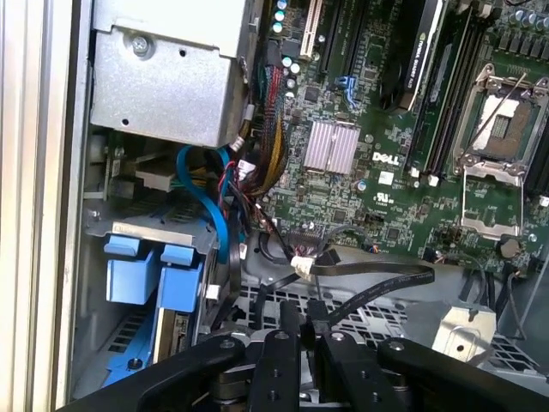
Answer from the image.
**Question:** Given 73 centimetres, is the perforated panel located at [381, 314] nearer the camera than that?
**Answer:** Yes.

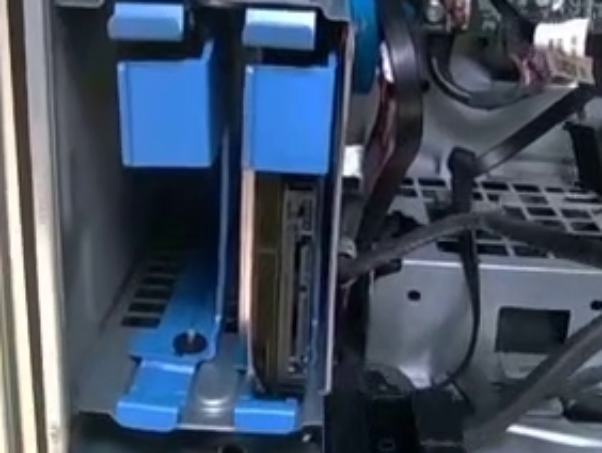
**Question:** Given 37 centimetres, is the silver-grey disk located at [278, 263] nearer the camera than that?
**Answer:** Yes.

